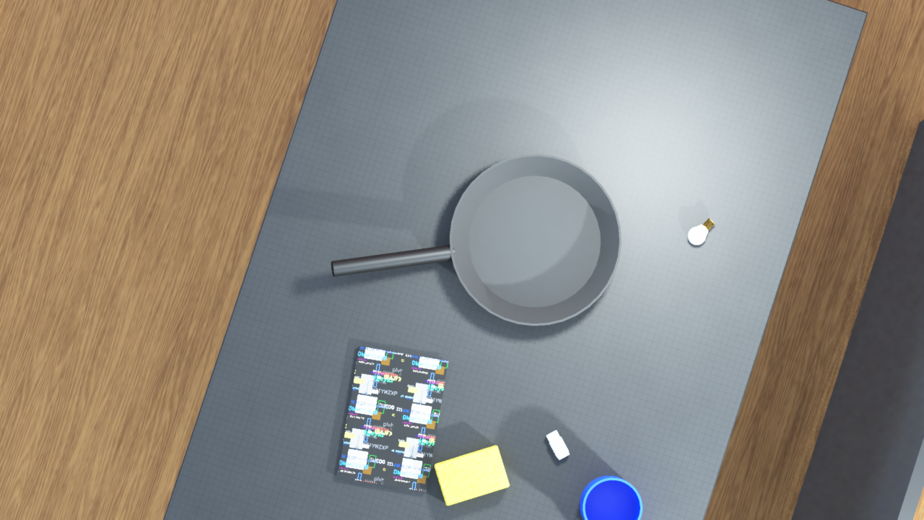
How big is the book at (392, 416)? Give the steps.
True span ≈ 18.5 cm
Endpoints: (381, 484), (403, 353)
Apparent span = sqrt((403 - 381)^2 + (484 - 353)^2) = 133 px
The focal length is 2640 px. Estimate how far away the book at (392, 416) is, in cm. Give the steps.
Depth = focal length * true span / apparent span = 2640 * 18.5 / 133 = 367.2 cm
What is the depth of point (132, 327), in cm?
461.3
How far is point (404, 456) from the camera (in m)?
3.699
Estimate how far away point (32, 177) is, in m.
4.626
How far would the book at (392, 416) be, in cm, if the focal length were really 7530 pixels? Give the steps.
Depth = focal length * true span / apparent span = 7530 * 18.5 / 133 = 1047.4 cm
